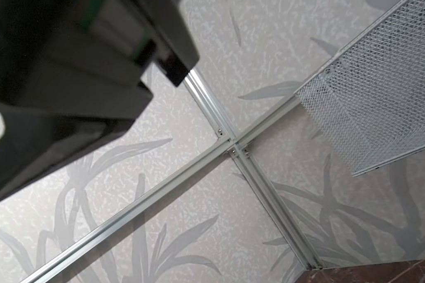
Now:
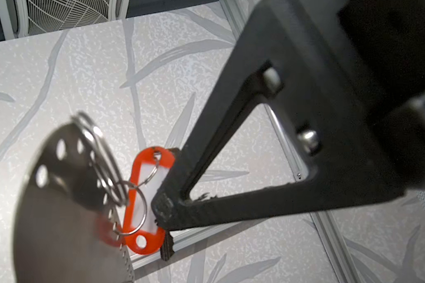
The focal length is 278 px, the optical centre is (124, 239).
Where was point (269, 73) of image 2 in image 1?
moved
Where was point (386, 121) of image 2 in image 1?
moved
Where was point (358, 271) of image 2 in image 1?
[289, 210]
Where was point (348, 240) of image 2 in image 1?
[276, 183]
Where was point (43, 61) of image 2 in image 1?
out of view
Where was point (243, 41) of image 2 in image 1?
moved
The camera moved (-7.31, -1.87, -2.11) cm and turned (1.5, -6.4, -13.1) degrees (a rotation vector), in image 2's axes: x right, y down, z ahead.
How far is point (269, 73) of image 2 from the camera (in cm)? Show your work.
In image 1: it moved, so can't triangulate
Depth ≈ 8.7 cm
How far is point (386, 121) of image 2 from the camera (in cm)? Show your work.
In image 1: it moved, so can't triangulate
Depth ≈ 6.8 cm
